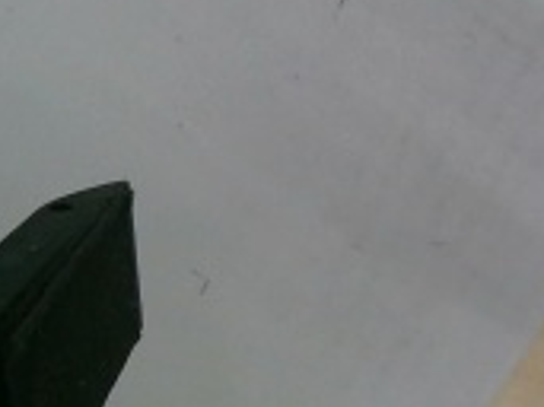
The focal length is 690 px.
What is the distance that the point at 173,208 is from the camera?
0.24 m

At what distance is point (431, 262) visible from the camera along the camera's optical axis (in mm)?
229

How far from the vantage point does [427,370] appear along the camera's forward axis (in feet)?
0.76

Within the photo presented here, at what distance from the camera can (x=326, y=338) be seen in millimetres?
234

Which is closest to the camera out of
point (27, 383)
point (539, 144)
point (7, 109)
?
point (27, 383)

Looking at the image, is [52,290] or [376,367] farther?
[376,367]

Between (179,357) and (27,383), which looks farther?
(179,357)

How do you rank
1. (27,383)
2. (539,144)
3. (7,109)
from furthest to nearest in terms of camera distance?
(7,109), (539,144), (27,383)

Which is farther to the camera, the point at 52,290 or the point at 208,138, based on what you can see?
the point at 208,138

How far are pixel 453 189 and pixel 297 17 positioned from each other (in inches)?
3.07

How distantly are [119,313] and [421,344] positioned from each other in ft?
0.51

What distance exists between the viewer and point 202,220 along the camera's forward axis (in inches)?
9.35

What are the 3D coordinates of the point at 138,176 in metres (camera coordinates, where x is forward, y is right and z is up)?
(0.240, -0.045, 0.009)

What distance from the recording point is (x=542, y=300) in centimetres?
22.5

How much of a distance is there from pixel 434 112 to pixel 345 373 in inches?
3.65

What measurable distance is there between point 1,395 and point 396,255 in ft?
0.58

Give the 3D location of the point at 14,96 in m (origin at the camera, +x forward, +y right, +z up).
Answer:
(0.244, -0.087, 0.037)

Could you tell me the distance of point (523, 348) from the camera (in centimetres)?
22.6

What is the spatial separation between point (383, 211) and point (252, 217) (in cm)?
4.4

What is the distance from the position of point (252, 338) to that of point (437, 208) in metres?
0.08

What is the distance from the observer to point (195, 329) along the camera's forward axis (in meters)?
0.24

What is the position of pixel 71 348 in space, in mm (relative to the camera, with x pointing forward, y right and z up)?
(82, -23, -16)

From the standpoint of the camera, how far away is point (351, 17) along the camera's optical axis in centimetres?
22.9
